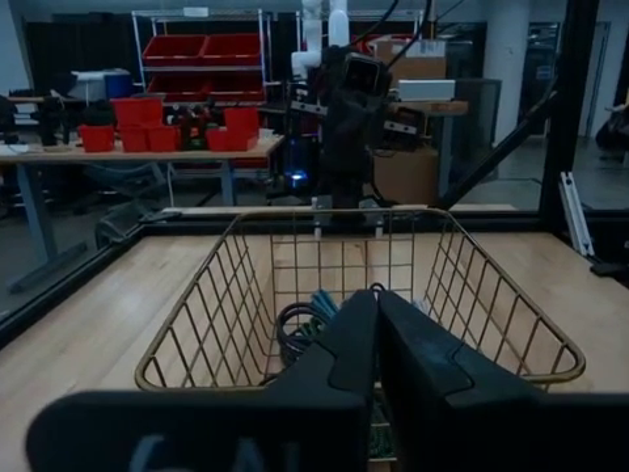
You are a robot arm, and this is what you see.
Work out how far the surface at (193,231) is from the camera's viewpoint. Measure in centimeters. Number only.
78.7
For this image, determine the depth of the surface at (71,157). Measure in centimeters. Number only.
226.5
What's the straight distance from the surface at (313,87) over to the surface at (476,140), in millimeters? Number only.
2698
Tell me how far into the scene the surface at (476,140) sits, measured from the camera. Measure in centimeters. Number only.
295.7
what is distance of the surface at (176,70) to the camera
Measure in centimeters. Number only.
432.0
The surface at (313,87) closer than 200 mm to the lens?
no
